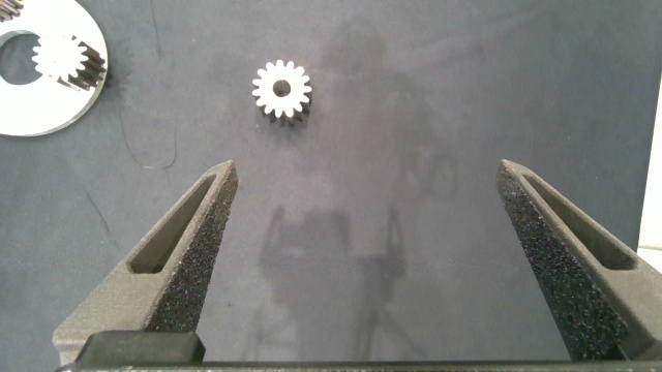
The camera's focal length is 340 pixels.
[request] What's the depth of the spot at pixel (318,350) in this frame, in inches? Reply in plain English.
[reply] The depth of the spot at pixel (318,350) is 12 inches.
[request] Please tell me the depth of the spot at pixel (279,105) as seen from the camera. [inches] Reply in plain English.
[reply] The image puts the spot at pixel (279,105) at a depth of 11 inches.
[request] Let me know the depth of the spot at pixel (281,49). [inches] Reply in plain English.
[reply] The depth at the spot at pixel (281,49) is 13 inches.
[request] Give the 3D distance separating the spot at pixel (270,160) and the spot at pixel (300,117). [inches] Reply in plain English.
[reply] The distance of the spot at pixel (270,160) from the spot at pixel (300,117) is about 2 inches.
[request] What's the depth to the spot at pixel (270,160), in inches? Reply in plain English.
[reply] In camera coordinates, the spot at pixel (270,160) has a depth of 12 inches.
